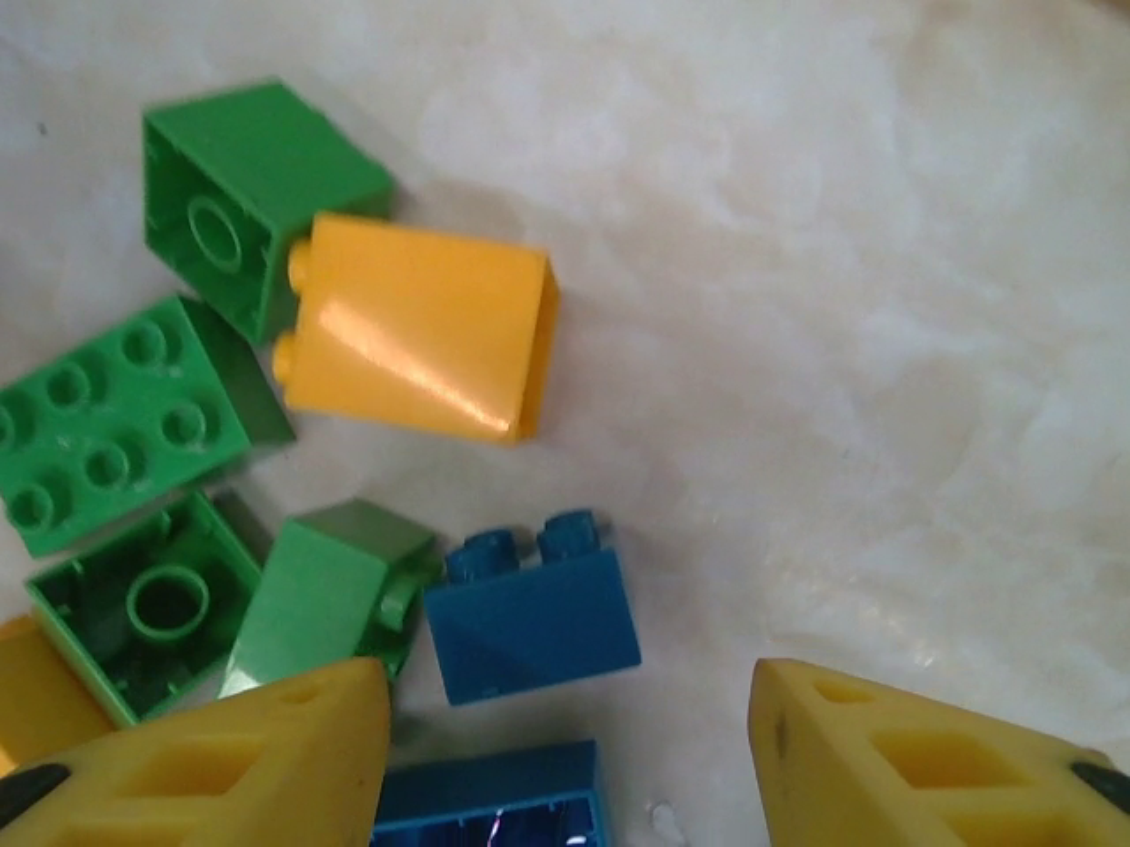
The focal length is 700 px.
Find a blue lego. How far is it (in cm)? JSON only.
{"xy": [516, 627], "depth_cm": 11.3}
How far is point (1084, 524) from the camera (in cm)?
13.5
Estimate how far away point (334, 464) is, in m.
0.14
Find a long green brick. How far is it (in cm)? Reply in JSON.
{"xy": [159, 401], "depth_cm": 12.6}
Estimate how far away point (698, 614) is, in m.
0.14
